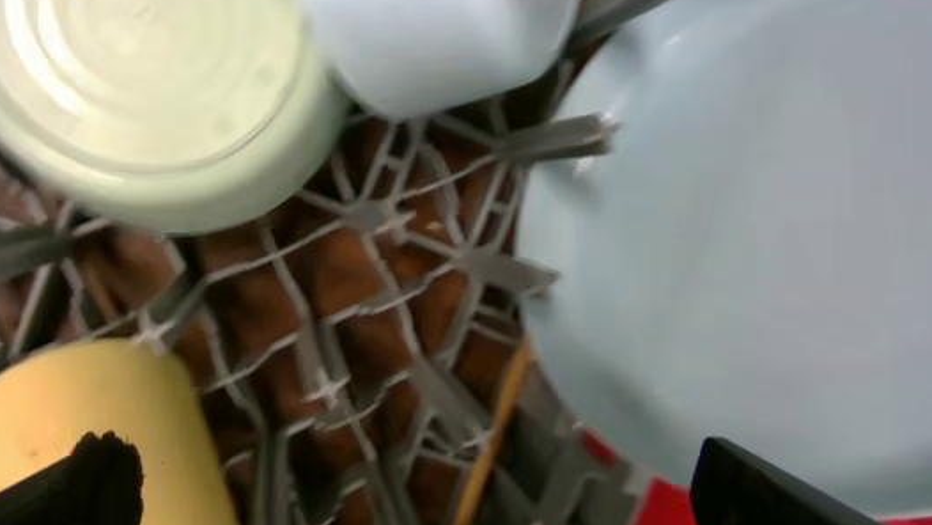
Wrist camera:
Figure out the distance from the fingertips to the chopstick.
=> roughly 0.181 metres
